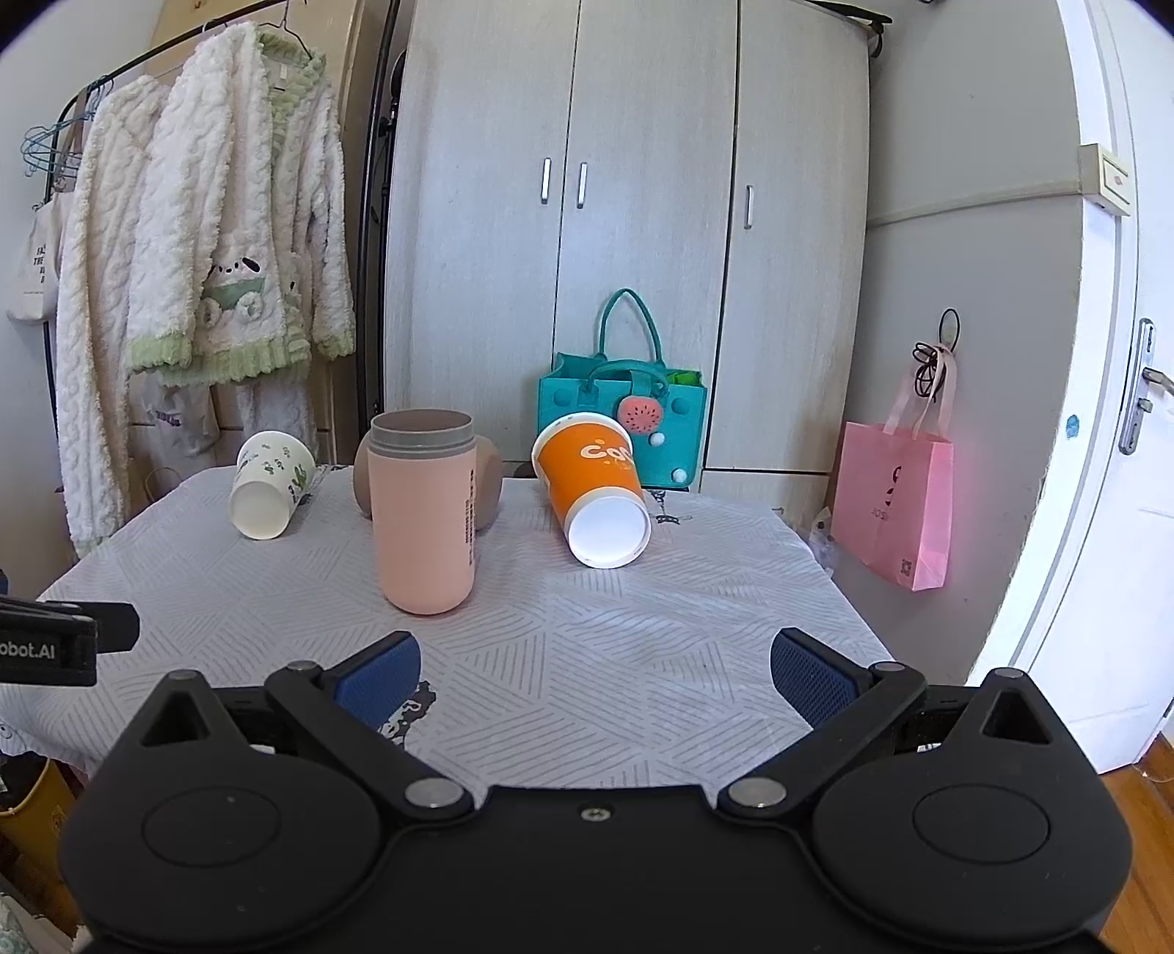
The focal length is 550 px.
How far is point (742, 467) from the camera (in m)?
1.208
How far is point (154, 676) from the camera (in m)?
0.212
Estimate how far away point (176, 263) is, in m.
0.522
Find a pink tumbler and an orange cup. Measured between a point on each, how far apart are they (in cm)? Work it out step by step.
Pink tumbler: pixel (423, 514), depth ≈ 27.7 cm
Orange cup: pixel (595, 489), depth ≈ 37.3 cm
Offset in the image plane ≈ 9.2 cm
Depth offset = 37.3 - 27.7 = 9.6 cm
Straight-line distance = sqrt(offset in the image plane^2 + depth offset^2) = sqrt(9.2^2 + 9.6^2) = 13.3 cm
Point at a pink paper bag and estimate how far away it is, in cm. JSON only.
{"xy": [892, 500], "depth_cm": 88.2}
